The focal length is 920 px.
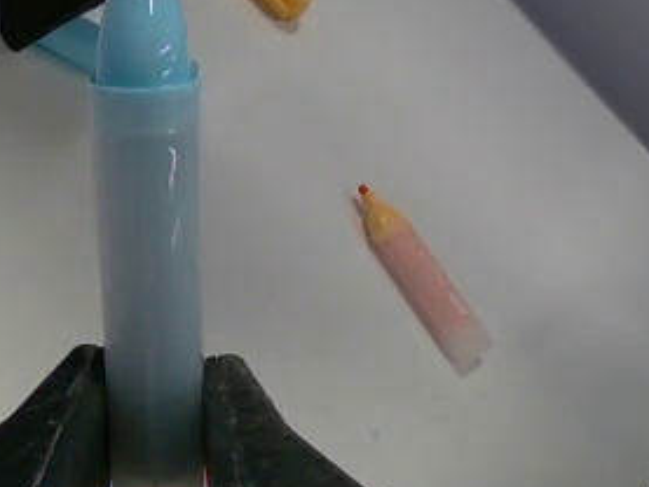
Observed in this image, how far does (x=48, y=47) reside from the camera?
409 mm

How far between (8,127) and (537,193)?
34.0 cm

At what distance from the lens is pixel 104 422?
106mm

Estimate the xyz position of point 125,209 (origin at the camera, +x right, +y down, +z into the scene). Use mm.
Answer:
(-25, -4, 114)

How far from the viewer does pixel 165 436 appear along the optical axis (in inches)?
4.88

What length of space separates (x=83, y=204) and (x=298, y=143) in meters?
0.140

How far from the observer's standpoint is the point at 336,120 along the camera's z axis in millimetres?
509

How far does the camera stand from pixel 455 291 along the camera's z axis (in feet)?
1.529

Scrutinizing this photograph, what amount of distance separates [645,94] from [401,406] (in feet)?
1.423

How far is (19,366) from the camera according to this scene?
31.9 cm

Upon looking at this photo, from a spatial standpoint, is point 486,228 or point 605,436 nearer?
point 605,436

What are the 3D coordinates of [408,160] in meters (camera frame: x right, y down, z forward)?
(0.046, -0.046, 0.528)

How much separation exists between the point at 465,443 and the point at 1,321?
8.70 inches

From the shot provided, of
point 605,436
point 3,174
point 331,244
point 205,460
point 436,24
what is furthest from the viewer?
point 436,24

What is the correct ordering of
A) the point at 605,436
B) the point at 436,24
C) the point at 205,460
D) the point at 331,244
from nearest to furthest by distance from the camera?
the point at 205,460 < the point at 331,244 < the point at 605,436 < the point at 436,24

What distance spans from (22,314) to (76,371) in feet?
0.718

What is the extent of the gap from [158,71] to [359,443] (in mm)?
305

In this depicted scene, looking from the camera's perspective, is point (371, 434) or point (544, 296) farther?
point (544, 296)

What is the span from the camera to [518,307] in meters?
0.513

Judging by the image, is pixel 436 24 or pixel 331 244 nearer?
pixel 331 244

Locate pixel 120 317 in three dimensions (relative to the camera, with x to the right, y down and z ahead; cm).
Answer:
(-2.7, 1.0, 11.9)

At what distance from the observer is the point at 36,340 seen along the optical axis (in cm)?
32.9

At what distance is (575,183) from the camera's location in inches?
24.53
